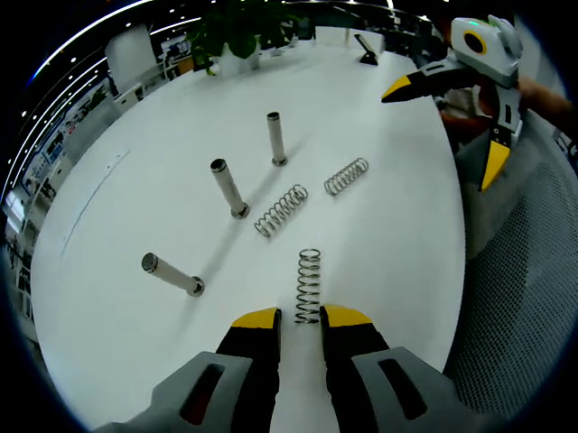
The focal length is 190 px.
distance camera the spot at (299, 348)
In centimetres, please. Roughly is fine. Leave out the unit.
11

I'm checking: the spot at (242, 204) further than 40 centimeters from the camera?
No

depth from camera for the spot at (348, 131)
In centimetres, please. Roughly is fine. Leave out the unit.
23

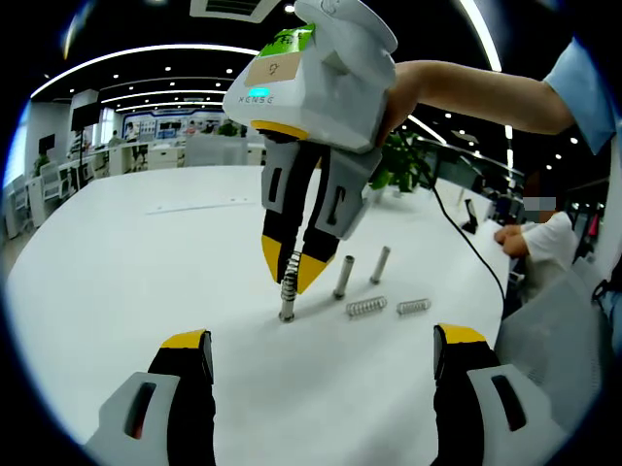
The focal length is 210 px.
distance camera the spot at (162, 166)
In centimetres, please. Roughly is fine. Leave out the unit.
185

I'm checking: the spot at (186, 102) further than 970 centimeters from the camera?
No

depth from camera for the spot at (431, 342)
In centimetres, please. Roughly is fine. Leave out the unit.
20

